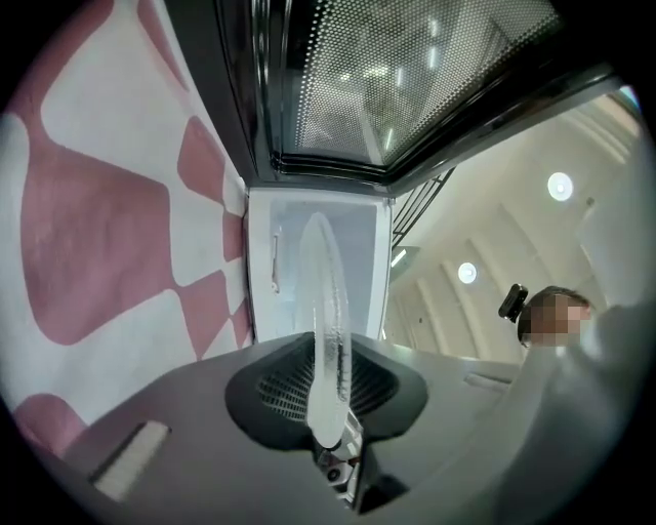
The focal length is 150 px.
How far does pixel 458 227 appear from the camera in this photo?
3450 millimetres

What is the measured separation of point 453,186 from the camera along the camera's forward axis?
2.519m

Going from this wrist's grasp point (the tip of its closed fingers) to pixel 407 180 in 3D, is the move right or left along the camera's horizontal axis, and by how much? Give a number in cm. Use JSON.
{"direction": "right", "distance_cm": 10.1}

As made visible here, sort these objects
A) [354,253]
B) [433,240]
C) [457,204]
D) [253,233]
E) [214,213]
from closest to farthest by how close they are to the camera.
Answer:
[214,213] → [253,233] → [354,253] → [457,204] → [433,240]

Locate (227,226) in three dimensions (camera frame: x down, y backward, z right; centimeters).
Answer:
(-4.0, -16.6, -11.8)

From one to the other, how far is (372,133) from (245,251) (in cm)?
23.3

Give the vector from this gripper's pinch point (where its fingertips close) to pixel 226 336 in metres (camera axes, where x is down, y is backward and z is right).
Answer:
(0.037, -0.039, -0.123)

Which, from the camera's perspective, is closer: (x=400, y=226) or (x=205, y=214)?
(x=205, y=214)

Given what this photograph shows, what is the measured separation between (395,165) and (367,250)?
0.151 metres

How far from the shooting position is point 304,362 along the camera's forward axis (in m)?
0.093

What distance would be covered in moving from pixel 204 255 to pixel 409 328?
663.5 centimetres

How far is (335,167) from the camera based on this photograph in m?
0.175

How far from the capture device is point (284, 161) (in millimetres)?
158

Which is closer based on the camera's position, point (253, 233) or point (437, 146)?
point (437, 146)

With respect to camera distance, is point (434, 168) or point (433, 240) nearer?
point (434, 168)

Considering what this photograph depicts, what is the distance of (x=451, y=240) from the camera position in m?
3.880

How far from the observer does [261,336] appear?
0.234 meters

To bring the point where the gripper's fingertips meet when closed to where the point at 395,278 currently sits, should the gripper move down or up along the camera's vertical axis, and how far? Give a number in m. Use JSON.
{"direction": "down", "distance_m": 0.648}

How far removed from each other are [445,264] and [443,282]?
2.051ft

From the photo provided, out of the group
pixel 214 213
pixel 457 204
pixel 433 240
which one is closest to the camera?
pixel 214 213

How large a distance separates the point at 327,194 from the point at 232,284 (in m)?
0.188

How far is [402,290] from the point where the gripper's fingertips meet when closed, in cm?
662.8

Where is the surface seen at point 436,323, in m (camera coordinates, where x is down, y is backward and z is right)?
(2.163, -4.300, 3.710)

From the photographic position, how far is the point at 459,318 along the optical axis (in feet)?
11.986

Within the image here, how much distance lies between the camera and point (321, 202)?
234 millimetres

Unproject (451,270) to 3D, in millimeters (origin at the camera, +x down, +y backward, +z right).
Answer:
(364, -4206, 4111)

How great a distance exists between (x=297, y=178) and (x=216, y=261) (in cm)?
13.5
